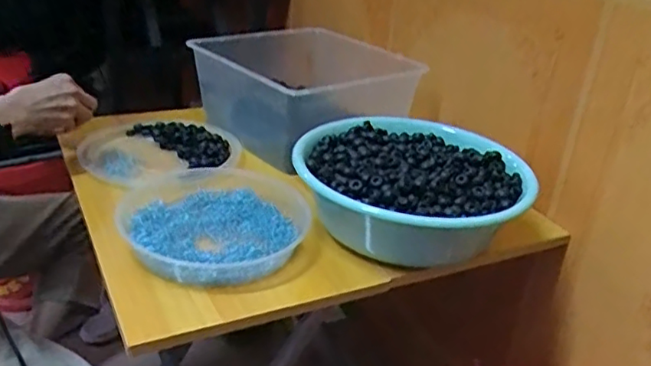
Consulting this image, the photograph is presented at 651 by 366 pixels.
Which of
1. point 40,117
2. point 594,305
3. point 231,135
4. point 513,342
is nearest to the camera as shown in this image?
point 40,117

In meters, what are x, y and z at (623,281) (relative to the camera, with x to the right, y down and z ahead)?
(0.353, 0.116, 0.726)

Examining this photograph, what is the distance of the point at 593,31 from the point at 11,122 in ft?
2.064

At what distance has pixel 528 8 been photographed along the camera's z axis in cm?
72.3

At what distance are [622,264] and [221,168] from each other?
0.502 meters

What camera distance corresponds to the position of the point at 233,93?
32.84 inches

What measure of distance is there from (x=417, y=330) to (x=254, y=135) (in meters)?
0.410

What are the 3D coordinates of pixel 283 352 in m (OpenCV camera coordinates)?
(-0.060, 0.245, 0.885)

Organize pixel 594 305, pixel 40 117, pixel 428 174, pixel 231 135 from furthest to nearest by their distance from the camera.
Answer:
pixel 231 135 > pixel 594 305 > pixel 428 174 > pixel 40 117

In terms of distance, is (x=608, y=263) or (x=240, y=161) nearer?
(x=608, y=263)

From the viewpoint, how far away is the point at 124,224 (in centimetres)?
65.0

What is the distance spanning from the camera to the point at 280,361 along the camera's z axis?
88.4cm

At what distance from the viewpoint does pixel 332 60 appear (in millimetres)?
925

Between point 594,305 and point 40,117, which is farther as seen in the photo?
point 594,305

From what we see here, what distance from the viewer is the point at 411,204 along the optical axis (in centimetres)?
65.3

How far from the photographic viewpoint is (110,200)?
766 mm

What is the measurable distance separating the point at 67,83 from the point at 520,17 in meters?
0.520

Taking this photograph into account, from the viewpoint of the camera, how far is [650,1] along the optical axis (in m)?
0.602

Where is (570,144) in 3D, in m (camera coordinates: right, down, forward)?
(0.294, -0.046, 0.735)

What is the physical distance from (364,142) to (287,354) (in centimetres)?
33.5

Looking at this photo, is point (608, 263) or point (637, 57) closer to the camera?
point (637, 57)

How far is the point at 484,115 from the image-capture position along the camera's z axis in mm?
851
